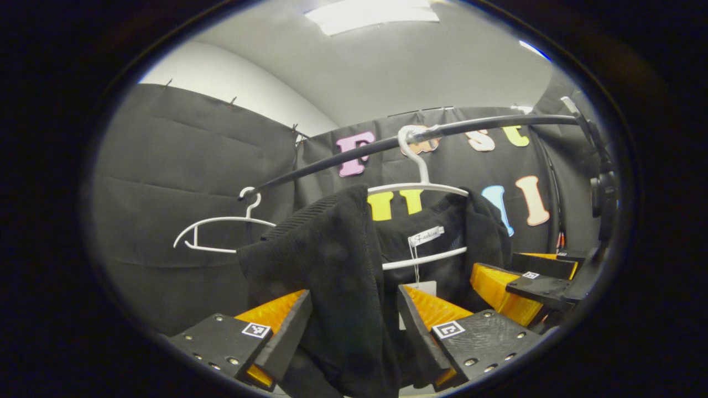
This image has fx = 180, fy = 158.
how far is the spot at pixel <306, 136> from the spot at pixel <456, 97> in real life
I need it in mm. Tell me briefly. Best guess: 2091 mm.
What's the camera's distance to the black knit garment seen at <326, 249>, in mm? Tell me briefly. Close to 152 mm.
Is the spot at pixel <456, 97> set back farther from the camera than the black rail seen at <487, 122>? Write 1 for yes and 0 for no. 1
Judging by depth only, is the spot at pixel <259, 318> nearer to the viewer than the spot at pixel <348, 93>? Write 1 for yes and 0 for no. 1
